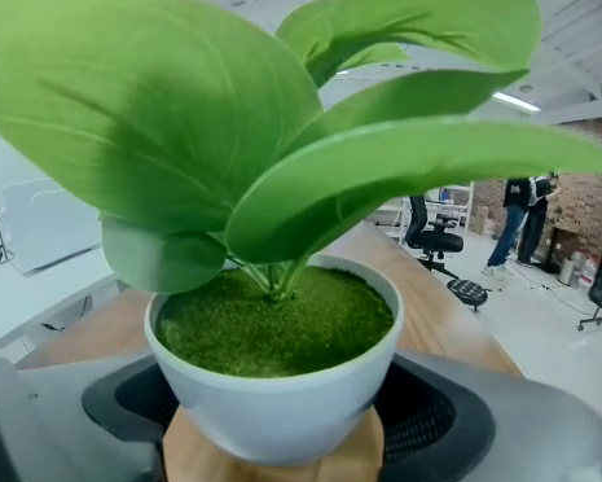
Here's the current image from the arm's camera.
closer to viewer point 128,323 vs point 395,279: point 128,323
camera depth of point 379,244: 57.1 cm
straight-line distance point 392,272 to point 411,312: 13.6 cm
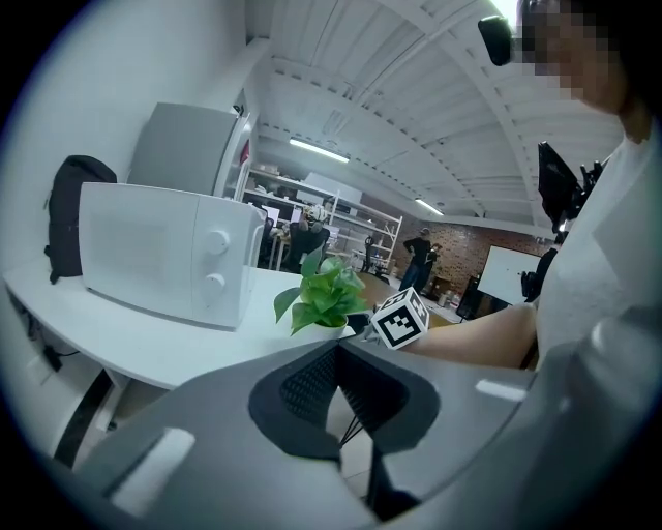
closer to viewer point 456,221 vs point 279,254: point 279,254
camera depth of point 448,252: 406.9 cm
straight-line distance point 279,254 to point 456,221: 481.0 cm
